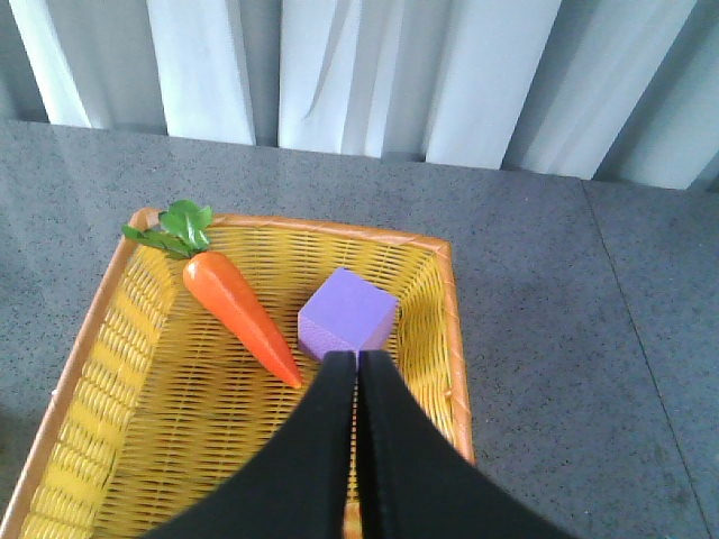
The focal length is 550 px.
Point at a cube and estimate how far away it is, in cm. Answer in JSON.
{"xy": [348, 314], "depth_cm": 44.7}
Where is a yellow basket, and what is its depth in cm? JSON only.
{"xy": [163, 404], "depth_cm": 44.4}
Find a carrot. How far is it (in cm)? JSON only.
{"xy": [214, 280], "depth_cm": 45.7}
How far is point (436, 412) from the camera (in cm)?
42.7
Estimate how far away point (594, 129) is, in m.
0.640
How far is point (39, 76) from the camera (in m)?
0.600
